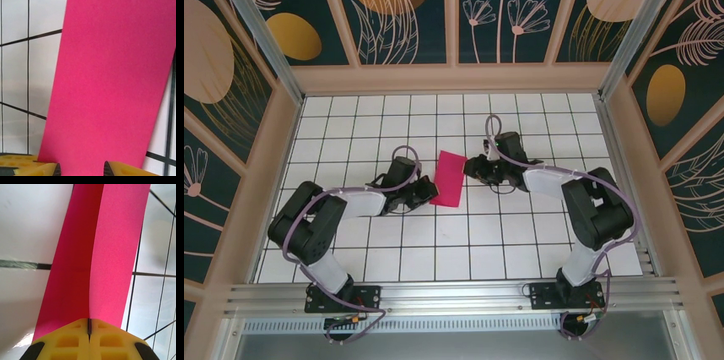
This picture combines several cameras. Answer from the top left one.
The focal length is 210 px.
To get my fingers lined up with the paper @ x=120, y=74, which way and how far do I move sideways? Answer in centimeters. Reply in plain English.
Something like 3.0 centimeters to the right.
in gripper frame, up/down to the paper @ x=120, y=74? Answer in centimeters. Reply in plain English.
1.7 centimeters up in the tool frame.
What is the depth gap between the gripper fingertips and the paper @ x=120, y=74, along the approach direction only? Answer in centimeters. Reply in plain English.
8.2 centimeters forward.
